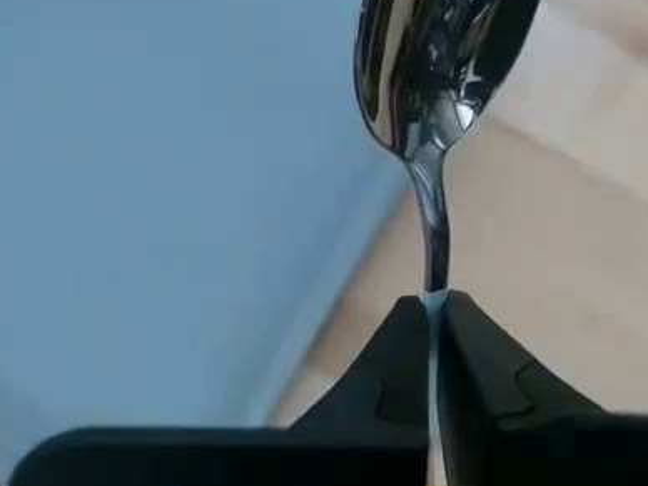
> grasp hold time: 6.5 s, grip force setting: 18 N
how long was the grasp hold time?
The grasp hold time was 6.5 s.
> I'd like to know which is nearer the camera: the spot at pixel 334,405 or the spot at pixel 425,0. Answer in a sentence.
Between the spot at pixel 334,405 and the spot at pixel 425,0, the one more in the foreground is the spot at pixel 334,405.
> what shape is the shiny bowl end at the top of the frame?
It's a rounded oval that narrows toward the handle.
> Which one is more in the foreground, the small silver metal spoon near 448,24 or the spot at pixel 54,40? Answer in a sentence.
Of the spot at pixel 54,40 and the small silver metal spoon near 448,24, the one nearer the lens is the small silver metal spoon near 448,24.
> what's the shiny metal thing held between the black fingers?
a spoon
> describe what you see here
A black gripper holds a shiny metal spoon above a light wood surface with a flat blue-grey object on the left.
